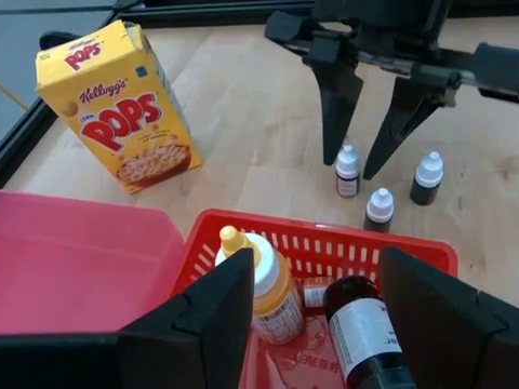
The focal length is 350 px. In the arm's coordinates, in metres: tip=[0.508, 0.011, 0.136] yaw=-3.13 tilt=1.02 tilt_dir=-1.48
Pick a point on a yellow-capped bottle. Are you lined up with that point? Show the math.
Yellow-capped bottle: at (278, 311)
Going straight down, the gripper lands at: (329, 361)
Error right in the image ≈ -0.022 m
Error up in the image ≈ 0.010 m
Image right, in the arm's axes = (cos(yaw), sin(yaw)) = (cos(-3.13), sin(-3.13)) = (-1.000, -0.012)
Image up, in the arm's axes = (-sin(yaw), cos(yaw)) = (0.012, -1.000)
Move = error right × image right + error up × image up = -0.022 × (-1.000, -0.012) + 0.010 × (0.012, -1.000) = (0.022, -0.010) m
New position = tip + move = (0.508, 0.011) + (0.022, -0.010) = (0.530, 0.001) m
Length of the move = √(0.022² + (-0.010)²) = 0.024 m
Lined up (within 0.02 m)? 0.024 ≥ 0.02, so no
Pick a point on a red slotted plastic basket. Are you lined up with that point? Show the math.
Red slotted plastic basket: at (327, 250)
Going straight down, the gripper lands at: (329, 361)
Error right in the image ≈ 0.005 m
Error up in the image ≈ 0.055 m
Image right, in the arm's axes = (cos(yaw), sin(yaw)) = (cos(-3.13), sin(-3.13)) = (-1.000, -0.012)
Image up, in the arm's axes = (-sin(yaw), cos(yaw)) = (0.012, -1.000)
Move = error right × image right + error up × image up = 0.005 × (-1.000, -0.012) + 0.055 × (0.012, -1.000) = (-0.004, -0.055) m
New position = tip + move = (0.508, 0.011) + (-0.004, -0.055) = (0.504, -0.044) m
Length of the move = √((-0.004)² + (-0.055)²) = 0.055 m
Lined up (within 0.02 m)? 0.055 ≥ 0.02, so no
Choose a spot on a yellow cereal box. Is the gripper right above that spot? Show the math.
Yellow cereal box: at (103, 84)
Going straight down, the gripper lands at: (329, 361)
Error right in the image ≈ -0.133 m
Error up in the image ≈ 0.150 m
Image right, in the arm's axes = (cos(yaw), sin(yaw)) = (cos(-3.13), sin(-3.13)) = (-1.000, -0.012)
Image up, in the arm's axes = (-sin(yaw), cos(yaw)) = (0.012, -1.000)
Move = error right × image right + error up × image up = -0.133 × (-1.000, -0.012) + 0.150 × (0.012, -1.000) = (0.135, -0.148) m
New position = tip + move = (0.508, 0.011) + (0.135, -0.148) = (0.643, -0.137) m
Length of the move = √(0.135² + (-0.148)²) = 0.200 m
Lined up (within 0.02 m)? 0.200 ≥ 0.02, so no
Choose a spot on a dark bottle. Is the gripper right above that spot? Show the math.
Dark bottle: at (429, 169)
Going straight down, the gripper lands at: (329, 361)
Error right in the image ≈ 0.077 m
Error up in the image ≈ 0.106 m
Image right, in the arm's axes = (cos(yaw), sin(yaw)) = (cos(-3.13), sin(-3.13)) = (-1.000, -0.012)
Image up, in the arm's axes = (-sin(yaw), cos(yaw)) = (0.012, -1.000)
Move = error right × image right + error up × image up = 0.077 × (-1.000, -0.012) + 0.106 × (0.012, -1.000) = (-0.076, -0.107) m
New position = tip + move = (0.508, 0.011) + (-0.076, -0.107) = (0.432, -0.096) m
Length of the move = √((-0.076)² + (-0.107)²) = 0.131 m
Lined up (within 0.02 m)? 0.131 ≥ 0.02, so no
